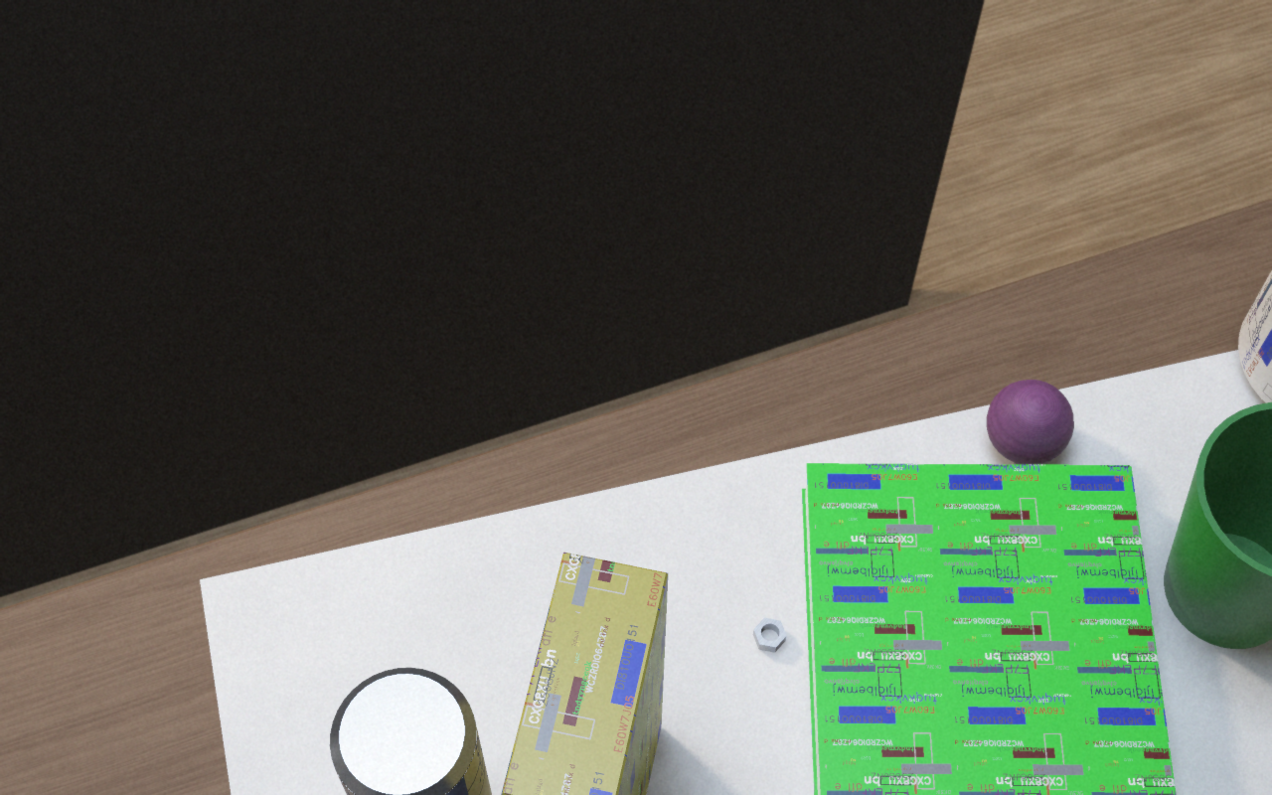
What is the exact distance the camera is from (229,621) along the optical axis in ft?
2.722

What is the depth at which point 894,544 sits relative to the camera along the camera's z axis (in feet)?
2.687

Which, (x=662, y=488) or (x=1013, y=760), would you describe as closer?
(x=1013, y=760)

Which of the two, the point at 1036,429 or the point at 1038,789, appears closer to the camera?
the point at 1038,789

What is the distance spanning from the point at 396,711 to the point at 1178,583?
35.4 cm

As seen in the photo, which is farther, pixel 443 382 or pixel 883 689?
pixel 443 382

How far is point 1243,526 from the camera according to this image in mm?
840

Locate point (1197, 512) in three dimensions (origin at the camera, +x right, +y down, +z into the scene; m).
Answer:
(0.228, 0.047, 0.753)

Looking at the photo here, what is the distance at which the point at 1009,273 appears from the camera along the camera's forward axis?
1.721 meters

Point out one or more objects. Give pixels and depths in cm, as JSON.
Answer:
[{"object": "nut", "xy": [772, 626], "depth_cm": 82.5}]

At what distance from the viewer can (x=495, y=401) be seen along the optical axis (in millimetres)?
1582

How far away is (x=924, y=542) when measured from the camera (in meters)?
0.820

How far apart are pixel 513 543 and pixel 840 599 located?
0.500 feet

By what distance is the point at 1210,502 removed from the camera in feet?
2.690

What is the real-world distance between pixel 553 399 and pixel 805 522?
0.779 m

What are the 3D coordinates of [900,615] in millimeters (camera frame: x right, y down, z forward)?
(115, 94, 803)

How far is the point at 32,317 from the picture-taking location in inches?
49.36

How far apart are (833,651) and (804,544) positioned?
6.8cm
